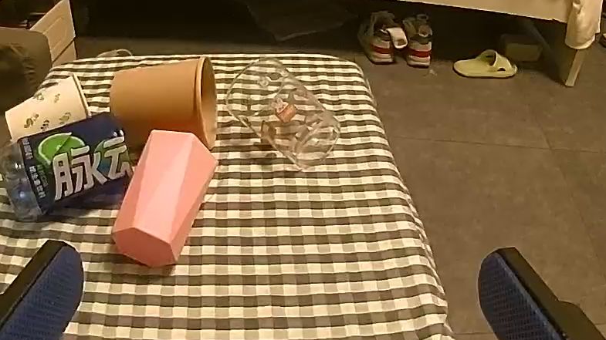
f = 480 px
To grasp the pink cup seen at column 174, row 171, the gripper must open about fifty-five millimetres.
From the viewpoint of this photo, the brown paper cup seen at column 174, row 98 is four hundred eleven millimetres away.
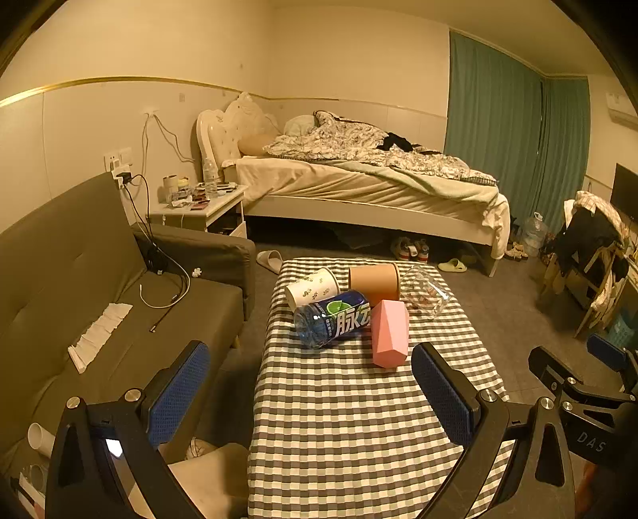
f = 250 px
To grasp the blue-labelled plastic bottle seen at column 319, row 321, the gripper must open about sixty millimetres.
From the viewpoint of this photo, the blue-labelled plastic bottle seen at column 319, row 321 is three hundred forty-eight millimetres away.
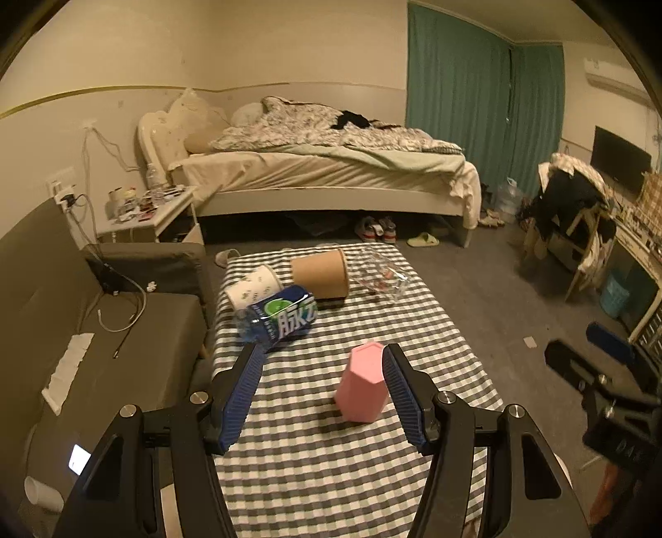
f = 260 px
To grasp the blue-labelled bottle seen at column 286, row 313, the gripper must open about sixty millimetres.
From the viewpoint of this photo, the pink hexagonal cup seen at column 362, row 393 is two hundred forty-one millimetres away.
